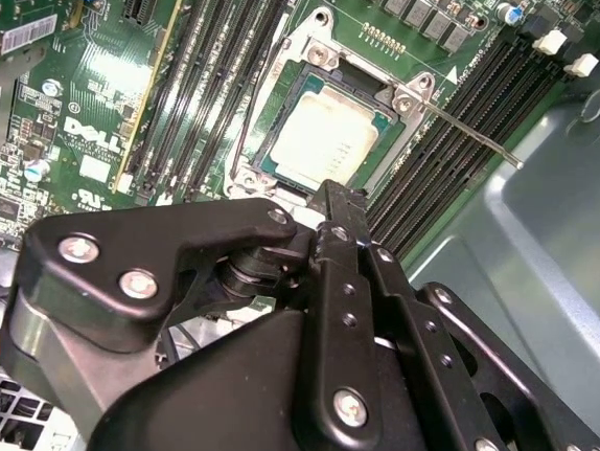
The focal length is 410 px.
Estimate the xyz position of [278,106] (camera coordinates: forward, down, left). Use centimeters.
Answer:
(19.5, -5.6, 1.0)

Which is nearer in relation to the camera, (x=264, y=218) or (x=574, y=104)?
(x=264, y=218)

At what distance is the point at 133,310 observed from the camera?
0.212ft

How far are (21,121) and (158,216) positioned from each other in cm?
15.6

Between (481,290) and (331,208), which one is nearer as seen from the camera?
(331,208)

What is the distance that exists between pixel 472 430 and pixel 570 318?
11.3 cm

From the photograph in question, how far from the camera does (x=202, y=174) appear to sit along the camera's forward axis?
21.4 cm

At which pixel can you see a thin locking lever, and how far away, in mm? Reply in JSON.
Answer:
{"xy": [471, 135], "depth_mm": 204}

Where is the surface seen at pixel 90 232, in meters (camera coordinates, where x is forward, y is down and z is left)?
(0.074, 0.001, 0.037)

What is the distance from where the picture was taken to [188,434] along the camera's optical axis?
0.178ft

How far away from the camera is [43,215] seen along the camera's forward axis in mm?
227

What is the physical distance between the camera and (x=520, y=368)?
0.102 m

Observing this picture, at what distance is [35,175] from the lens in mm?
202

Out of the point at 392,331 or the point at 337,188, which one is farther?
the point at 337,188

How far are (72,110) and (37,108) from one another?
1.6 cm

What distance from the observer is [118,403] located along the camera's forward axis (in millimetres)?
57

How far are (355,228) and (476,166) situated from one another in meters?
0.110

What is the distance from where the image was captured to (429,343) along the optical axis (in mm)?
88
